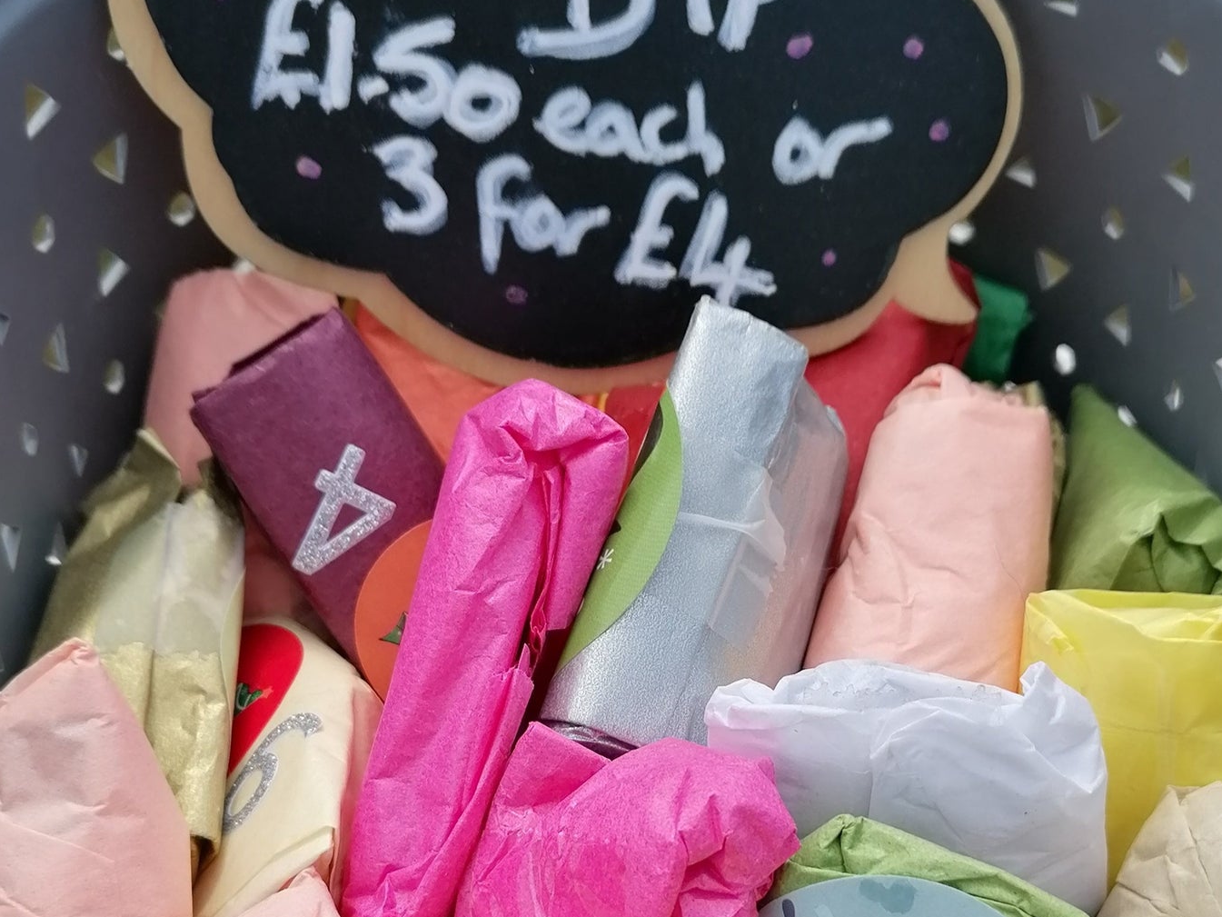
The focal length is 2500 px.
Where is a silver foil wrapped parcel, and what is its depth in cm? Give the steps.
Position in the image: (708, 542)
Edges: (622, 750), (785, 336)
Size in pixels = √((785 - 622)² + (750 - 336)²) = 445 px
Actual size ≈ 9.2 cm
Depth = focal length × actual size / size in pixels = 2500 × 9.2 / 445 = 51.7 cm
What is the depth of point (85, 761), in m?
0.48
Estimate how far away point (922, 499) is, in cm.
54.2
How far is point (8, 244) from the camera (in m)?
0.54
